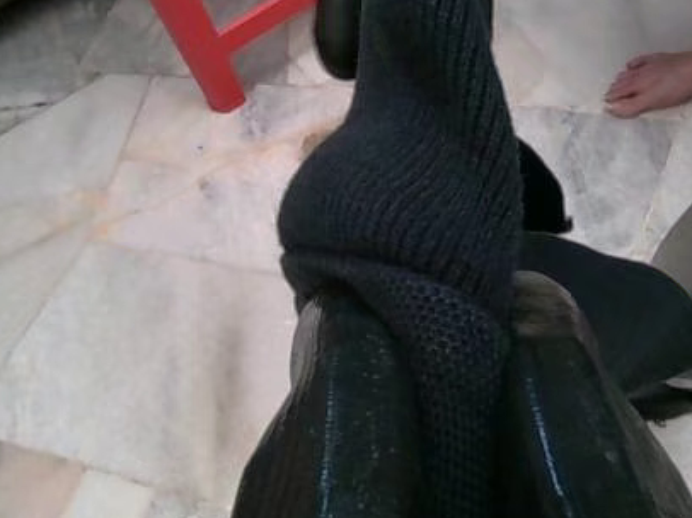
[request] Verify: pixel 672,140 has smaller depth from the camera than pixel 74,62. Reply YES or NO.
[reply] YES
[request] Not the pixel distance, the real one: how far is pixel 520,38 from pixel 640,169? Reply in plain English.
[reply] The direct distance between pixel 520,38 and pixel 640,169 works out to 277 mm.
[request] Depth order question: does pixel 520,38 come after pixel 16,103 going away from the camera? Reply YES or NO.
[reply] NO
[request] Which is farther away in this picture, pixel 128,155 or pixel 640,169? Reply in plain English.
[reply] Of the pair pixel 128,155 and pixel 640,169, the one farther out is pixel 128,155.
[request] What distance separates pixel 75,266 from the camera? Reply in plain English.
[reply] Along the camera's viewing axis, pixel 75,266 is 1050 mm out.
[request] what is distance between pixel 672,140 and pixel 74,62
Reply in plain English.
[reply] Between pixel 672,140 and pixel 74,62, the distance is 967 mm.
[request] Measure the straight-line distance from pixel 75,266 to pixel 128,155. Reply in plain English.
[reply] The real-world distance between pixel 75,266 and pixel 128,155 is approximately 191 mm.
